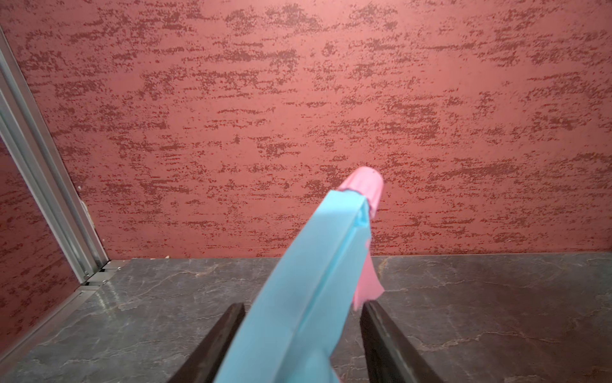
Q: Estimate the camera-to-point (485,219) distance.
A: Roughly 14 inches from the viewpoint.
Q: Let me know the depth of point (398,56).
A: Estimated at 11 inches.
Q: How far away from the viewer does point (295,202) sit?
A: Approximately 14 inches.
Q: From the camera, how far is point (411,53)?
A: Roughly 10 inches from the viewpoint.
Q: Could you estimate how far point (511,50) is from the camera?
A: The depth is 10 inches.
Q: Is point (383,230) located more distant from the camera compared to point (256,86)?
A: Yes
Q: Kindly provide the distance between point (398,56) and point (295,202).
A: Straight line: 9 inches.
